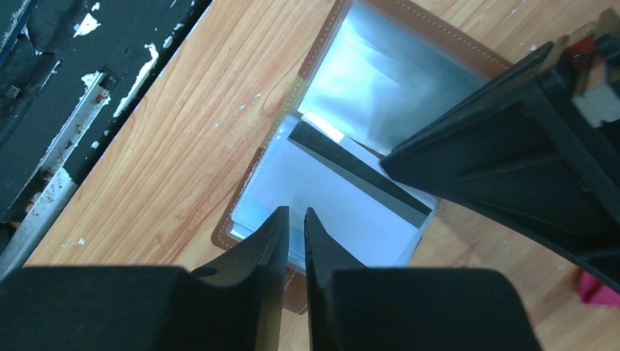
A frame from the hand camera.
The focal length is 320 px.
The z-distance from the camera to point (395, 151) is 6 inches.
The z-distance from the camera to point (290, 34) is 6 inches.
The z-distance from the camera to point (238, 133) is 7 inches.
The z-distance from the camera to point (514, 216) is 5 inches.
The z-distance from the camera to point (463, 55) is 6 inches.
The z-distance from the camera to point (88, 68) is 6 inches.
